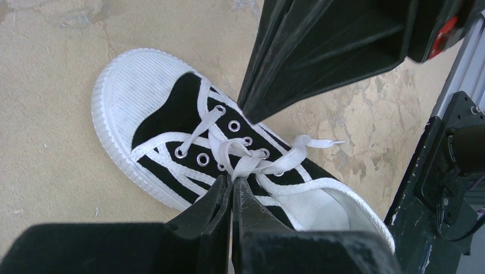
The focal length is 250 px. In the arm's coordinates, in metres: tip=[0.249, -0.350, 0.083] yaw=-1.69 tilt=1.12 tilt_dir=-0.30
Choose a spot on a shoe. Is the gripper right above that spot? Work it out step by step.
Shoe: pixel (179, 137)
Where the gripper would land: (208, 187)
Error right in the picture ≈ -0.031 m
Error up in the picture ≈ 0.031 m
Picture right, in the arm's axes = (cos(yaw), sin(yaw)) = (cos(-1.69), sin(-1.69)) = (-0.119, -0.993)
Picture up, in the arm's axes = (-sin(yaw), cos(yaw)) = (0.993, -0.119)
Move = error right * picture right + error up * picture up = -0.031 * (-0.119, -0.993) + 0.031 * (0.993, -0.119) = (0.034, 0.027) m
Goal = tip + move = (0.249, -0.350) + (0.034, 0.027) = (0.283, -0.323) m
Length of the move = sqrt(0.034^2 + 0.027^2) = 0.043 m
Lined up (within 0.02 m)? 0.043 >= 0.02, so no
